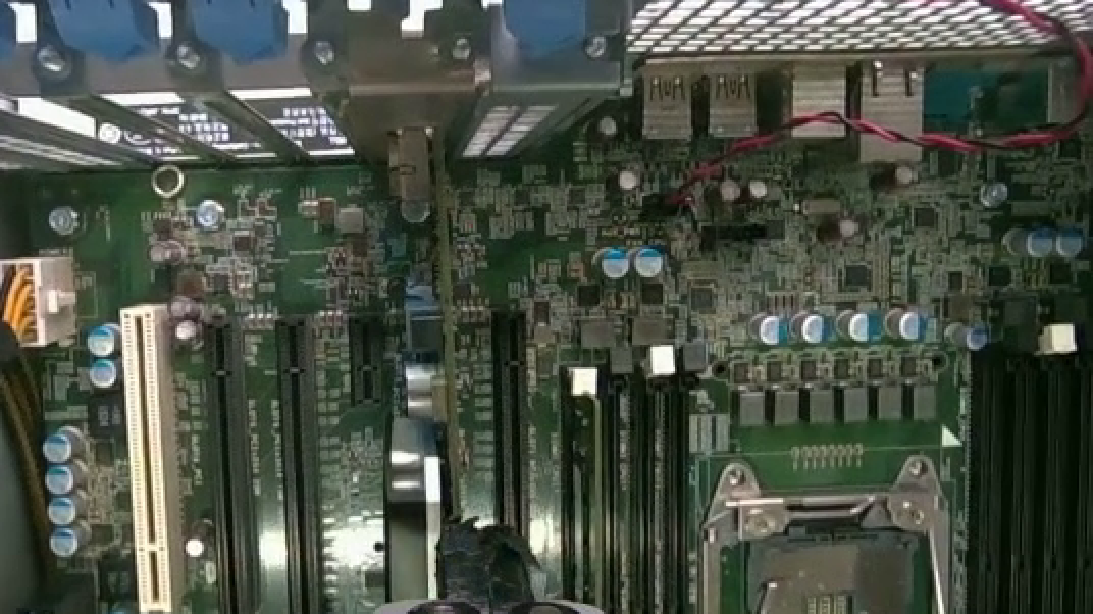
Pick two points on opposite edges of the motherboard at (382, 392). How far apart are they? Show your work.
True size ≈ 27.4 cm
Endpoints: (44, 382), (969, 411)
Size in pixels = √((969 - 44)² + (411 - 382)²) = 925 px
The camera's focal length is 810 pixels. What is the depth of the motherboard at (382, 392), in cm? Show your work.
Depth = focal length · true size / size in pixels = 810 · 27.4 / 925 = 24.0 cm
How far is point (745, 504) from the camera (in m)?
0.236
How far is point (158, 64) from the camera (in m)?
0.120
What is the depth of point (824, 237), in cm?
23.2
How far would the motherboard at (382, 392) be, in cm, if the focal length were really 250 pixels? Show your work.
Depth = focal length · true size / size in pixels = 250 · 27.4 / 925 = 7.4 cm
